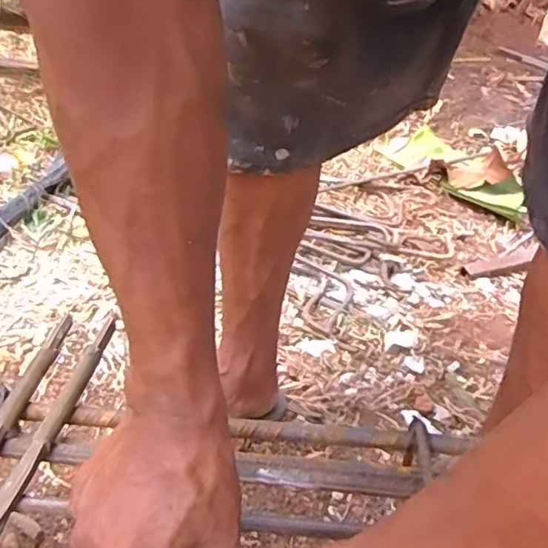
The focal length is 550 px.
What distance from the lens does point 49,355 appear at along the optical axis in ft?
1.34

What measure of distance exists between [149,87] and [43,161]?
3.088ft

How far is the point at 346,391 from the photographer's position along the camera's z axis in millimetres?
708

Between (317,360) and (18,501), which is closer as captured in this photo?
(18,501)

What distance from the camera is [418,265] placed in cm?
93.6

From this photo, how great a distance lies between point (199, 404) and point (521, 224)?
0.91 m

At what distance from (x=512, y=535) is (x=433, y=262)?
80.2 cm

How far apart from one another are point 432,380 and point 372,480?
39.6cm

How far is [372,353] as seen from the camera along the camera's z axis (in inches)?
30.22

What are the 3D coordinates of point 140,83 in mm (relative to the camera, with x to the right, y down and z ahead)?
(-54, -77, 220)

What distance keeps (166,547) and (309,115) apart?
1.036ft

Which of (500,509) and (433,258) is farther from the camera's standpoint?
(433,258)

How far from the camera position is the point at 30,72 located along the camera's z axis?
1421 mm

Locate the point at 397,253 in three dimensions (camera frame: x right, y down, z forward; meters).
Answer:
(0.208, -0.035, 0.943)

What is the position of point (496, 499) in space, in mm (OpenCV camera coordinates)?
(73, 74, 185)

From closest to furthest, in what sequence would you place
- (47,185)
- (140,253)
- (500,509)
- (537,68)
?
(500,509) < (140,253) < (47,185) < (537,68)

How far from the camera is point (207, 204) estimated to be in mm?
241

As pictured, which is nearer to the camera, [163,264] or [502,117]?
[163,264]

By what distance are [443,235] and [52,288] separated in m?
0.66

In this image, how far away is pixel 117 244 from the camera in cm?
24.7

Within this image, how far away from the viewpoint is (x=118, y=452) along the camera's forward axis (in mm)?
279

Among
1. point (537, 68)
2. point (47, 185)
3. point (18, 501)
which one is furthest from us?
point (537, 68)

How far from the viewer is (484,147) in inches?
51.12
